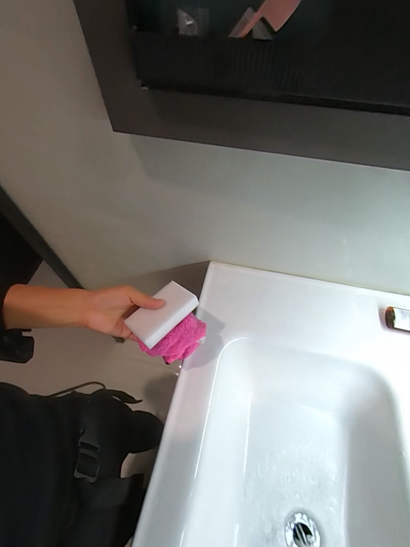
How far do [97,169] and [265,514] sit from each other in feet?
2.245

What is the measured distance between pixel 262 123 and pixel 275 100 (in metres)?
0.028

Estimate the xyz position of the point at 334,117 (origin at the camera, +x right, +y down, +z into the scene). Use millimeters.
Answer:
(142, -172, 283)

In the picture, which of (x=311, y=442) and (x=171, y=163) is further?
(x=311, y=442)

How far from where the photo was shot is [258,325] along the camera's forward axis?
51.8cm

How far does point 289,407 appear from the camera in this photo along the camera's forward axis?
50.0cm

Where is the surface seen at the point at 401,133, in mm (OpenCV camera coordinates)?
(210, -150, 275)

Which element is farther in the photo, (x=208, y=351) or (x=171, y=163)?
(x=208, y=351)

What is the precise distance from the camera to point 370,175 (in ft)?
1.058

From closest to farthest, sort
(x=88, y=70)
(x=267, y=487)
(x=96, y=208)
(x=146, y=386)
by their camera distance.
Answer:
(x=88, y=70) < (x=267, y=487) < (x=96, y=208) < (x=146, y=386)

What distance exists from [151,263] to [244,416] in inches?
16.47

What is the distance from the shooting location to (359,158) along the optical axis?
30.4 cm

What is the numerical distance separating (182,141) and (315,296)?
1.350 ft

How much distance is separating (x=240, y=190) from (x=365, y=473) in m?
0.544

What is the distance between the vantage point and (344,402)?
18.93 inches

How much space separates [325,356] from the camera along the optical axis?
0.492 meters

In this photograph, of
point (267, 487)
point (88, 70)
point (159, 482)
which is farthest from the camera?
point (267, 487)

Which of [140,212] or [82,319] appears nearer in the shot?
[82,319]

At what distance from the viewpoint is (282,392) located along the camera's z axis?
1.660 feet

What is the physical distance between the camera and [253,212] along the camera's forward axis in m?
0.458

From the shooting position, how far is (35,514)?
0.749 feet

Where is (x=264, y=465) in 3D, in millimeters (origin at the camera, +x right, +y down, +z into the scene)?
(114, 367, 469)

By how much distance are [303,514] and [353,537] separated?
0.080 meters
